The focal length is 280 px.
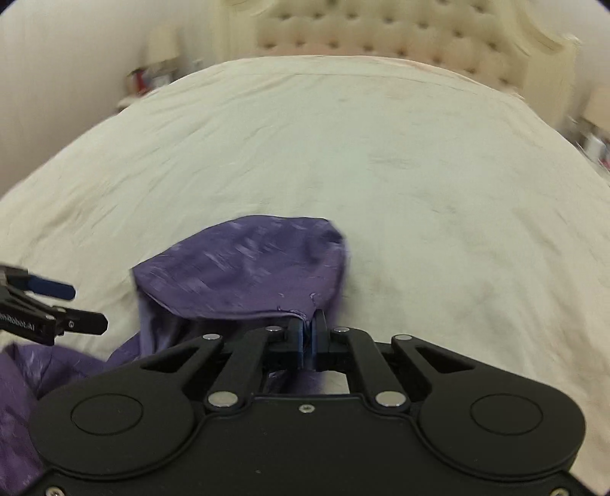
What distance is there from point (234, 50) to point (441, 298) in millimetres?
1469

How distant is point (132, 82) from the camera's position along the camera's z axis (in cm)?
117.5

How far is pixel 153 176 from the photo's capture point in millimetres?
428

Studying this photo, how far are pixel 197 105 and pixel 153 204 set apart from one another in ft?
1.567

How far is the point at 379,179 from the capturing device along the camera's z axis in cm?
40.6

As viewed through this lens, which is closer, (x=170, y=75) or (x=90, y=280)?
(x=90, y=280)

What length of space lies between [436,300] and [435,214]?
0.460 ft

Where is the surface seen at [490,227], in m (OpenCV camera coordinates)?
(0.234, -0.034, 0.318)

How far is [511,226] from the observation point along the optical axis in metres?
0.316

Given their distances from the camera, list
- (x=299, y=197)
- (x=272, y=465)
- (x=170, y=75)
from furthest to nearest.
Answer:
(x=170, y=75)
(x=299, y=197)
(x=272, y=465)

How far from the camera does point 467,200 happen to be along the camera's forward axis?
36.1 cm

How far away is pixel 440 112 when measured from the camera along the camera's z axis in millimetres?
615

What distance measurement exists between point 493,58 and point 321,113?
88.3 cm

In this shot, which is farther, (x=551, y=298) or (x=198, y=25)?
(x=198, y=25)

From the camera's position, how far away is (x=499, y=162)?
446mm

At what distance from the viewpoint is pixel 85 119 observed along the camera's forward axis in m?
1.070

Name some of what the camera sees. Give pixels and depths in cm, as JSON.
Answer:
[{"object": "tufted headboard", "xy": [381, 34], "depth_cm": 90.0}]

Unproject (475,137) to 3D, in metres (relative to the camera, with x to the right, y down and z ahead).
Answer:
(0.370, -0.261, 0.524)
